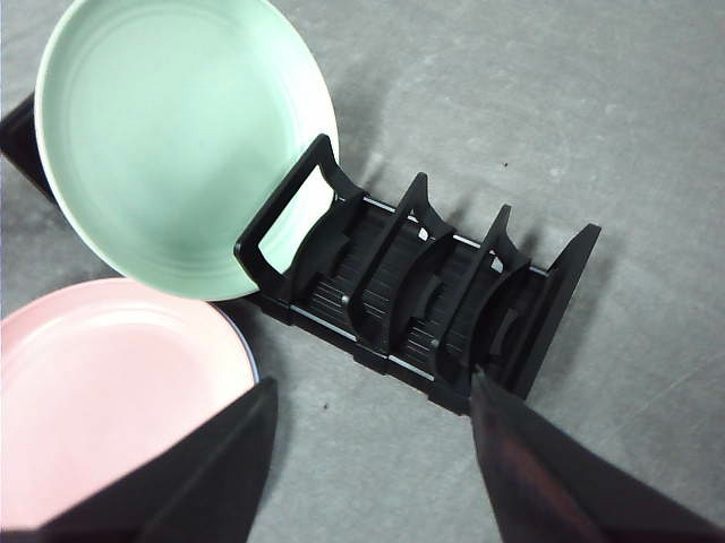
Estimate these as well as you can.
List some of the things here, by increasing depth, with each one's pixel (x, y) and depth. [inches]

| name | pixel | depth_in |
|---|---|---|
| green plate | [163, 127] | 12.4 |
| black plastic part | [370, 326] | 12.8 |
| pink plate | [100, 379] | 13.6 |
| black dish rack | [417, 301] | 13.7 |
| black plastic part | [321, 246] | 14.5 |

